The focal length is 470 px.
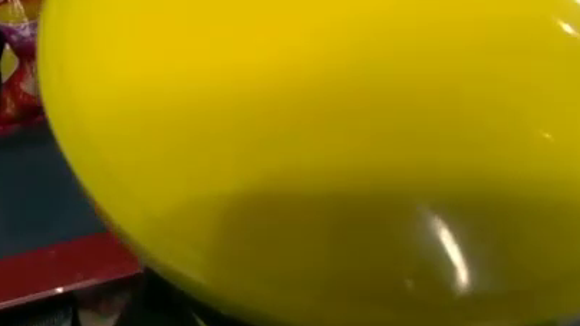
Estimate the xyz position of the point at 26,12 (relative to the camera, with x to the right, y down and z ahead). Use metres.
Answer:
(-0.251, -0.143, 0.446)

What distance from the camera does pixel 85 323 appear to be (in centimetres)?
73.7

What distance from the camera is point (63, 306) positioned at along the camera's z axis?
780mm

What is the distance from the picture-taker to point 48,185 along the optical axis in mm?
412

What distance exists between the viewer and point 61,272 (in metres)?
0.359

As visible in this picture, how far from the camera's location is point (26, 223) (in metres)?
0.378

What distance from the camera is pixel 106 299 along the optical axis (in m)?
0.770

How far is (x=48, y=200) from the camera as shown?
1.305ft

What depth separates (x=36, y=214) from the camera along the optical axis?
0.384 meters

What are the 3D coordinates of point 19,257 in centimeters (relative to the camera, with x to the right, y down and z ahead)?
(-20.9, 7.3, 35.2)

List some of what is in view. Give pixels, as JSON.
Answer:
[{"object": "yellow-lidded can", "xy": [378, 124]}]
